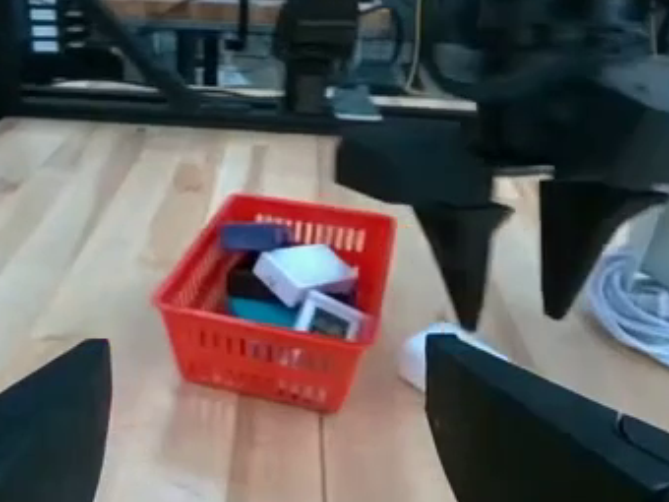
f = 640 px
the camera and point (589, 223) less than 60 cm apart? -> yes
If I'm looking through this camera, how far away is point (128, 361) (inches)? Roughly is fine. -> 14 in
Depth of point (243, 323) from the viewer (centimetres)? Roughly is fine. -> 31 cm
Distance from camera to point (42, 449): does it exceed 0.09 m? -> no
